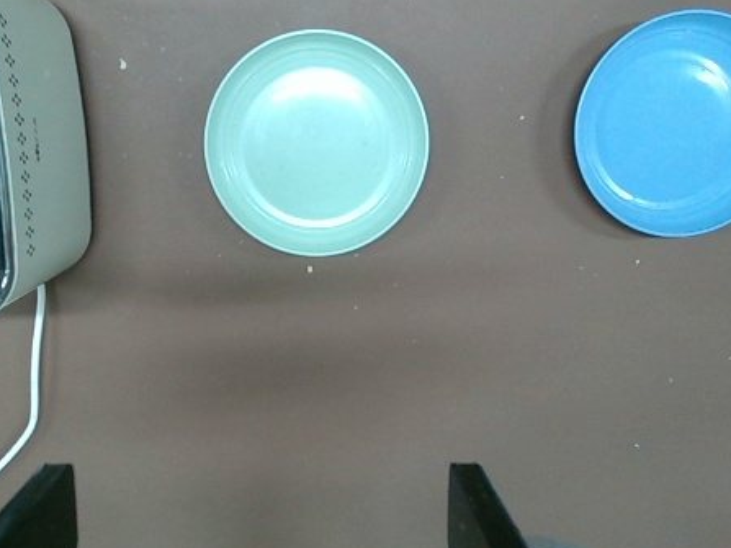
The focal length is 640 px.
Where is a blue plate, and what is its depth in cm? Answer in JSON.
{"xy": [686, 116], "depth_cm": 56.8}
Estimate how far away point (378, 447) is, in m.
0.639
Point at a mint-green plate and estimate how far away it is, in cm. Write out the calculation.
Location: (316, 128)
Edges: (316, 30), (316, 256)
Size in the image = 256 − 30 = 226 px
Real size ≈ 20.0 cm
Depth = focal length × real size / size in the image = 640 × 20.0 / 226 = 56.6 cm
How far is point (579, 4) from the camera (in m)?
0.559
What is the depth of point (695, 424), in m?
0.632
